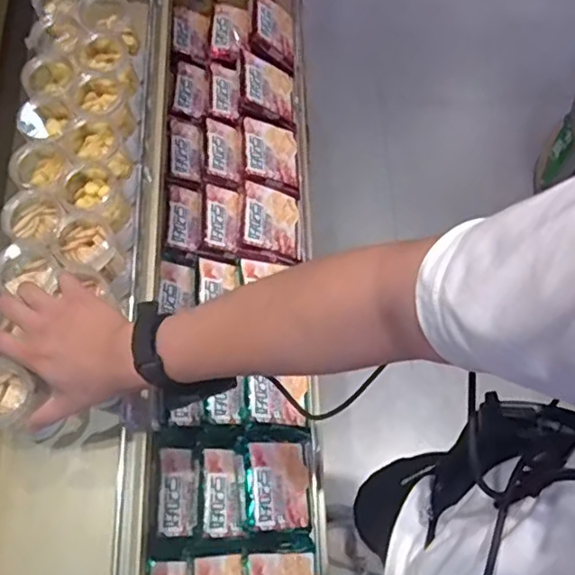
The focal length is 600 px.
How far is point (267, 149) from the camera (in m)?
1.107
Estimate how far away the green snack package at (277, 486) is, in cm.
90.2
